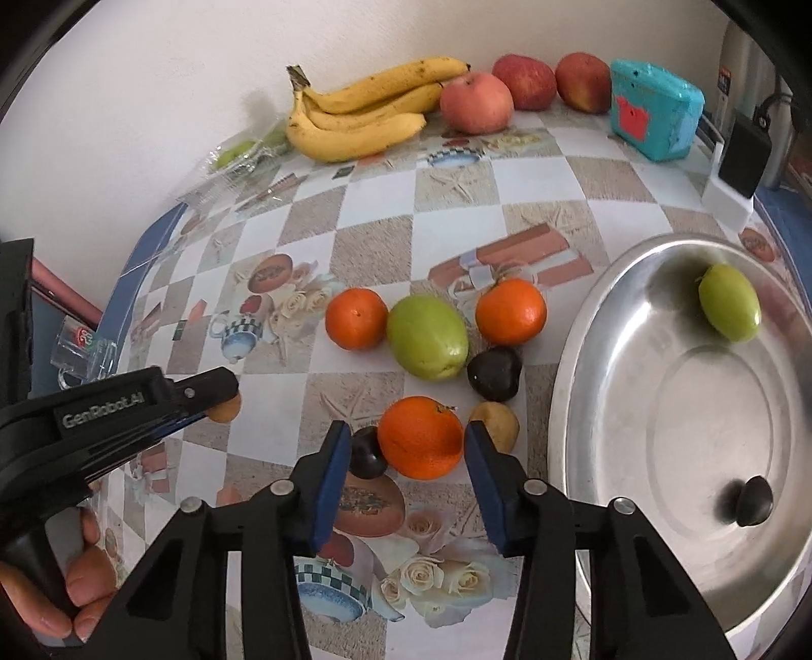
Compared with the dark fruit at pixel x=495, y=372, is the steel bowl at pixel x=664, y=413 further right or left in the photo?
right
Would a 4cm gap between the fingers be too small for the dark fruit at pixel x=495, y=372? Reply YES or NO.
NO
